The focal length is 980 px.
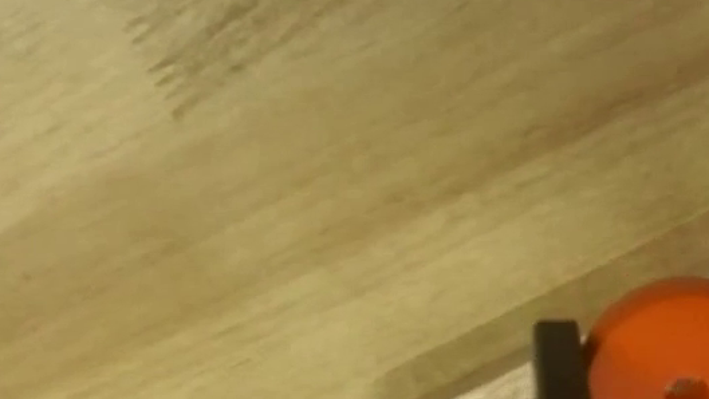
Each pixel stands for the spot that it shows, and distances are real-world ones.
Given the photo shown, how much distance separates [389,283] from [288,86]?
0.047 meters

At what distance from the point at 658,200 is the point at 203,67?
10.0cm

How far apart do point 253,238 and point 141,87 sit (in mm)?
40

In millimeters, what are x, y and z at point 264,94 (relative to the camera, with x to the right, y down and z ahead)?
(-18, -22, 215)

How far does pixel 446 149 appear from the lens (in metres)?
0.207

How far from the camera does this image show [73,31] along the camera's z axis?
0.732 feet

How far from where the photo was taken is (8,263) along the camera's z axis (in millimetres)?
237

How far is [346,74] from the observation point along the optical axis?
0.687 feet

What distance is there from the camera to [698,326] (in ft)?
0.495

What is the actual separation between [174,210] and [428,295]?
0.192 feet

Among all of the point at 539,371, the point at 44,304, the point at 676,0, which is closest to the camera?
the point at 539,371

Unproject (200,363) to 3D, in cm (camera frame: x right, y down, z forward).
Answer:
(-3.5, 3.8, 23.0)

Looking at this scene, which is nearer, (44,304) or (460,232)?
(460,232)

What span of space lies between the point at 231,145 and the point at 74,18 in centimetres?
4.2

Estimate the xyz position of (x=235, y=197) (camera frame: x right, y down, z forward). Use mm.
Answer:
(-25, 0, 221)

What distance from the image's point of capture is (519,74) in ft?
0.657

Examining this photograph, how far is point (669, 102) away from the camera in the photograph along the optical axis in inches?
7.62

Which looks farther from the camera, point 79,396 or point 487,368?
point 79,396

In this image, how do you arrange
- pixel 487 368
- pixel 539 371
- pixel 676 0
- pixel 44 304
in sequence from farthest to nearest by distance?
pixel 44 304 → pixel 487 368 → pixel 676 0 → pixel 539 371

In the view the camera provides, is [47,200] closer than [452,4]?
No

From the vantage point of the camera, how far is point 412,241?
0.212 metres

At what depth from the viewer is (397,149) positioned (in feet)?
0.688
